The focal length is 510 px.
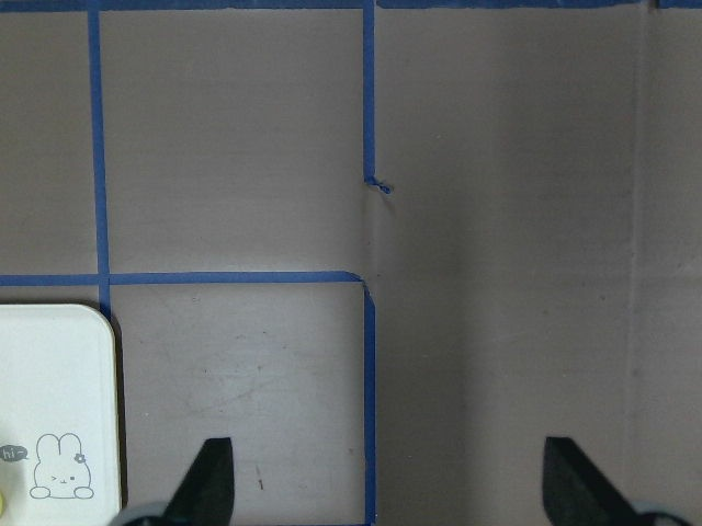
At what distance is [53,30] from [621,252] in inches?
21.27

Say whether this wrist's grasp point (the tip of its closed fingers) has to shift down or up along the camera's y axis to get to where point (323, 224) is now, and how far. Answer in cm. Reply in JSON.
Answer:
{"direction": "up", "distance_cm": 9.4}

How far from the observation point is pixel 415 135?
1.478 ft

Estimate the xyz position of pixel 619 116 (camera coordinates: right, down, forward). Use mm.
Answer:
(236, -132, 451)

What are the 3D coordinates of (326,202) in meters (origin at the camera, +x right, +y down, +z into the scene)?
(-0.024, -0.056, 0.454)

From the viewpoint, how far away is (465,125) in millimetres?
450

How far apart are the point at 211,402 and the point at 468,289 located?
257 millimetres

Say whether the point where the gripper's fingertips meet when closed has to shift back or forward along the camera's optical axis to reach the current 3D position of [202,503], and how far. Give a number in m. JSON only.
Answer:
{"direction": "back", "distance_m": 0.044}

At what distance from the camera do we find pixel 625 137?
452mm

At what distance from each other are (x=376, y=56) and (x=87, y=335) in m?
0.36

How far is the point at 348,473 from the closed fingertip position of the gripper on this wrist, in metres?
0.34

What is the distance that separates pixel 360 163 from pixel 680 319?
0.33 meters

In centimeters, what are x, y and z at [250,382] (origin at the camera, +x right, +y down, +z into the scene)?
(-9.4, 10.8, 46.6)

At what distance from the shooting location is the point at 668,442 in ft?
1.55

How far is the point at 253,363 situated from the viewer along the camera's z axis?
1.524 feet

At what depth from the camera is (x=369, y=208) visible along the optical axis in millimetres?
455

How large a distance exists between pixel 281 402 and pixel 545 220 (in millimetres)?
291

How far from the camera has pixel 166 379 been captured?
0.47 m

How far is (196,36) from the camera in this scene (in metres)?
0.44

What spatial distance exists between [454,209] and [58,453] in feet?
1.40

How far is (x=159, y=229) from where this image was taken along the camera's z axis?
45.6 centimetres

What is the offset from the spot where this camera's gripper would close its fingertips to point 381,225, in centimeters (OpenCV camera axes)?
(1.2, -9.3, 29.6)
